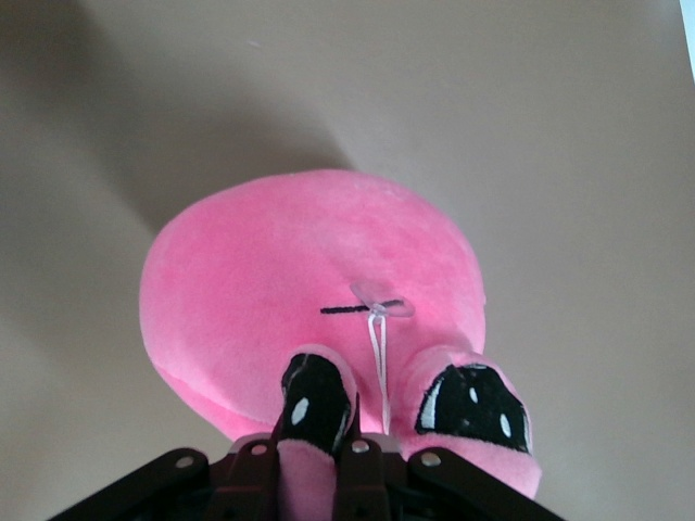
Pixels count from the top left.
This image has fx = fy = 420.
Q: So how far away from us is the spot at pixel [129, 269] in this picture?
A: 40.6 centimetres.
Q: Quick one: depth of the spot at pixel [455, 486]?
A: 9.8 centimetres.
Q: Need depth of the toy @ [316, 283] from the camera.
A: 20.0 centimetres.
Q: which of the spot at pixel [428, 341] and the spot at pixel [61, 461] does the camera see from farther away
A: The spot at pixel [61, 461].
